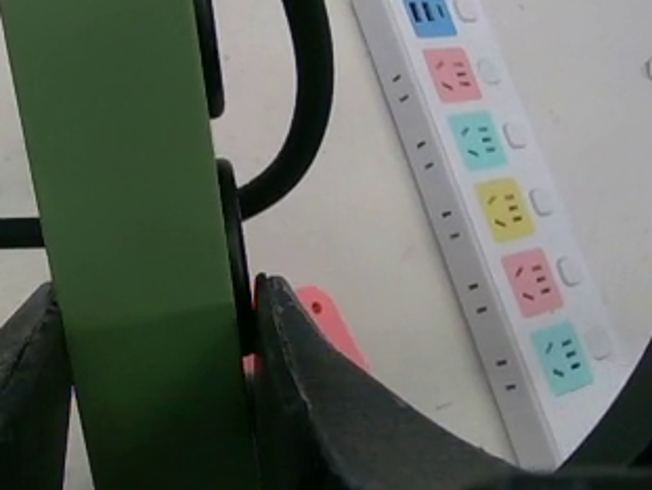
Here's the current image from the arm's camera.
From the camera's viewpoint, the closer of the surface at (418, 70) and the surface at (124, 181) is the surface at (124, 181).
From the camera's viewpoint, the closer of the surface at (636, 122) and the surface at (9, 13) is the surface at (9, 13).
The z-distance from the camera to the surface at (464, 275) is 18.2 inches.
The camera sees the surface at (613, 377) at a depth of 18.8 inches.
